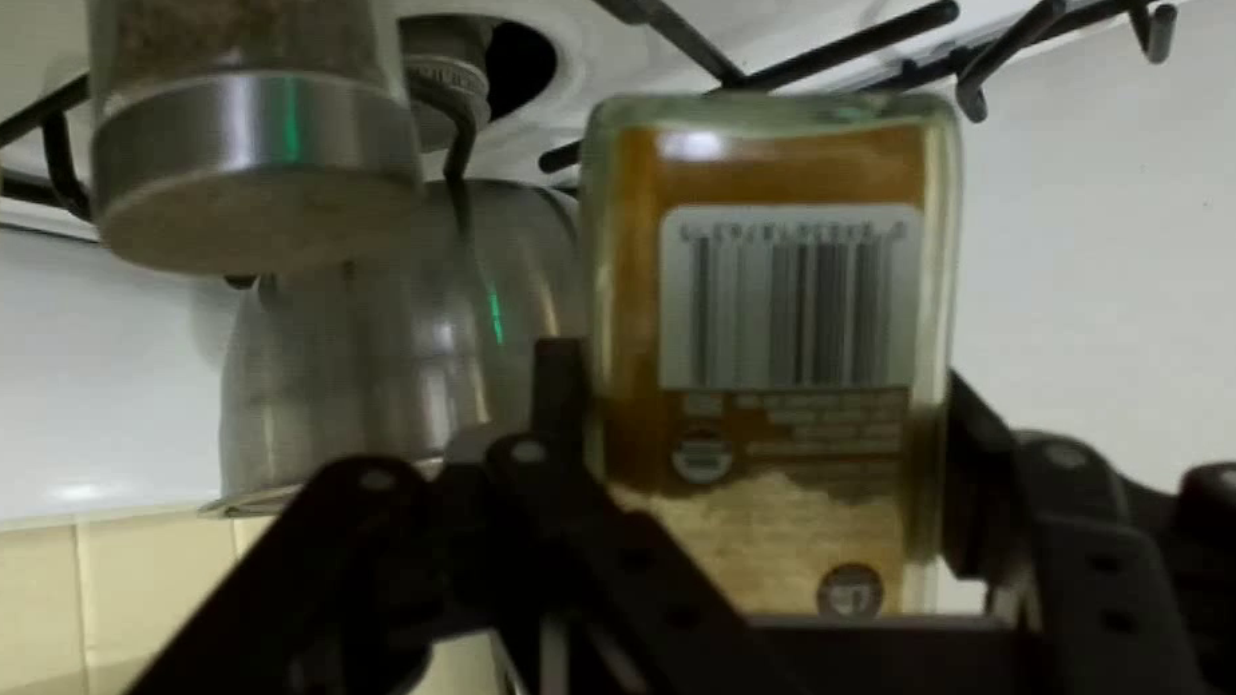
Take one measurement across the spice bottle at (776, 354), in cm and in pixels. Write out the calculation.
True span ≈ 4.9 cm
Edges: (591, 353), (946, 356)
Span in pixels = √((946 − 591)² + (356 − 353)²) = 355 px
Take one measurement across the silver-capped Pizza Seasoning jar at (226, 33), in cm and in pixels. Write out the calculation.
True span ≈ 4.0 cm
Edges: (91, 40), (395, 25)
Span in pixels = √((395 − 91)² + (40 − 25)²) = 304 px
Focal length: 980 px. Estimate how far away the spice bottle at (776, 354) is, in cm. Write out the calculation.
Distance from the camera = focal length × true span / span in pixels = 980 × 4.9 / 355 = 13.5 cm
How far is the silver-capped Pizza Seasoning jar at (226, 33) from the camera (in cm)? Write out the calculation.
Distance from the camera = focal length × true span / span in pixels = 980 × 4.0 / 304 = 12.9 cm
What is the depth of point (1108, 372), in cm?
39.6
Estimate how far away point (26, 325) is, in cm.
36.0
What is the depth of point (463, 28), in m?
0.322
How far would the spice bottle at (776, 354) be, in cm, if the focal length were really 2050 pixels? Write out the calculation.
Distance from the camera = focal length × true span / span in pixels = 2050 × 4.9 / 355 = 28.3 cm
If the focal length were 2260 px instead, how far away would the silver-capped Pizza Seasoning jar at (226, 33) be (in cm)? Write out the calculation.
Distance from the camera = focal length × true span / span in pixels = 2260 × 4.0 / 304 = 29.7 cm
